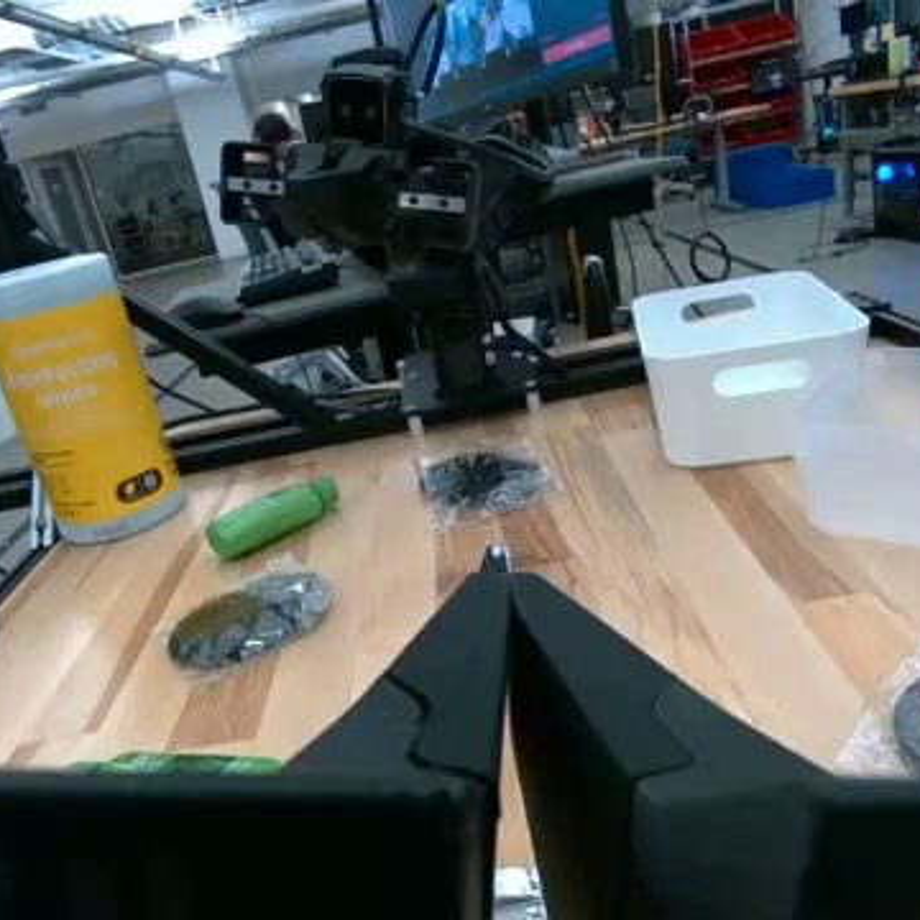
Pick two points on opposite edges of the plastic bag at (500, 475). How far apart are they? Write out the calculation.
True size ≈ 9.1 cm
Edge pixels: (425, 495), (544, 465)
Size in the image = √((544 − 425)² + (495 − 465)²) = 123 px
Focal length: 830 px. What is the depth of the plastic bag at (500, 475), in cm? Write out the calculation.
Distance from the camera = focal length × true size ÷ size in the image = 830 × 9.1 ÷ 123 = 61.4 cm
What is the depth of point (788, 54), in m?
5.156
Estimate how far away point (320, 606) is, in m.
0.487
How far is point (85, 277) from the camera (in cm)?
61.7
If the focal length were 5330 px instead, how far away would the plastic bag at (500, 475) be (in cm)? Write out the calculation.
Distance from the camera = focal length × true size ÷ size in the image = 5330 × 9.1 ÷ 123 = 394.3 cm
